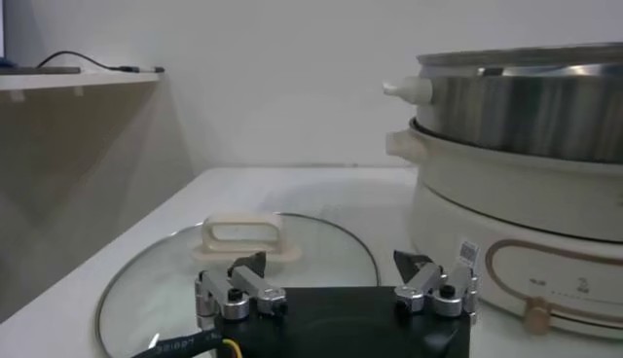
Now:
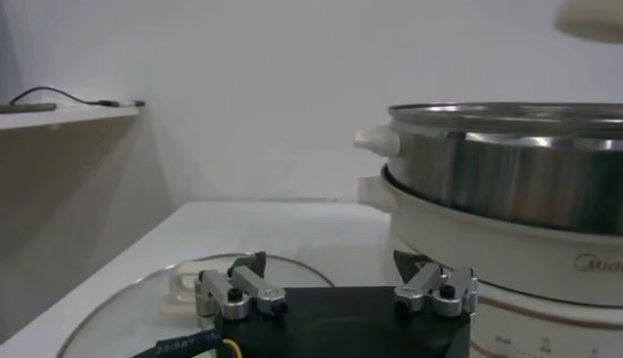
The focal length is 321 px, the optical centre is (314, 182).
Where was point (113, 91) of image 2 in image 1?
[132, 58]
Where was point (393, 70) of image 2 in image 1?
[417, 27]
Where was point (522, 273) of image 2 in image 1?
[559, 213]
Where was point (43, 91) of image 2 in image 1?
[67, 56]
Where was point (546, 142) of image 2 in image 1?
[593, 70]
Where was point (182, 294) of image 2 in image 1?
[214, 243]
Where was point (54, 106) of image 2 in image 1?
[77, 70]
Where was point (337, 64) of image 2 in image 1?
[358, 23]
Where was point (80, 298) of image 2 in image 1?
[115, 251]
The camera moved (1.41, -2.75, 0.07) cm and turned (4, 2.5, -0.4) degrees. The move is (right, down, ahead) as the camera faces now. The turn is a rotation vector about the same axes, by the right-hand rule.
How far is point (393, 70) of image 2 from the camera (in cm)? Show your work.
Match in image 1: (417, 27)
Lens distortion: small
Corrected for the turn = (417, 27) rotated by (-4, -2.5, 0.4) degrees = (400, 56)
Disparity in y = 56 - 70 = -14 px
Pixels from centre = 56 - 182 = -126 px
Depth = (focal length * move down - pixels from centre * move ahead) / disparity = (321 * (-2.75) - (-126) * 0.07) / (-14) = (-882.75 - (-8.82)) / (-14) = -873.93 / (-14) = 62.4 cm
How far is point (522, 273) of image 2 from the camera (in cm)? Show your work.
Match in image 1: (559, 213)
Lens distortion: small
Corrected for the turn = (559, 213) rotated by (-4, -2.5, 0.4) degrees = (539, 236)
Disparity in y = 236 - 273 = -37 px
Pixels from centre = 236 - 182 = 54 px
Depth = (focal length * move down - pixels from centre * move ahead) / disparity = (321 * (-2.75) - 54 * 0.07) / (-37) = (-882.75 - 3.78) / (-37) = -886.53 / (-37) = 24.0 cm
